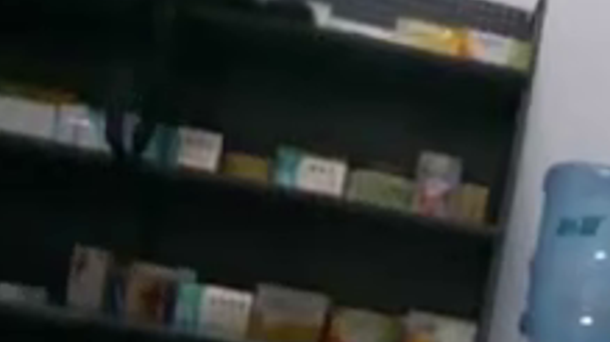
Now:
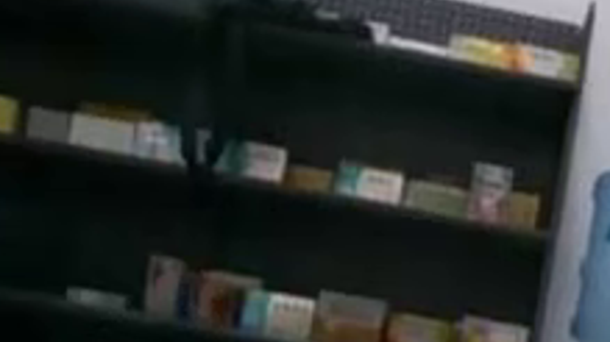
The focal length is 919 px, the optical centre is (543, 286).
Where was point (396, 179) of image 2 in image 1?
[338, 168]
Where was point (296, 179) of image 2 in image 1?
[232, 167]
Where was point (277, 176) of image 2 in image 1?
[211, 164]
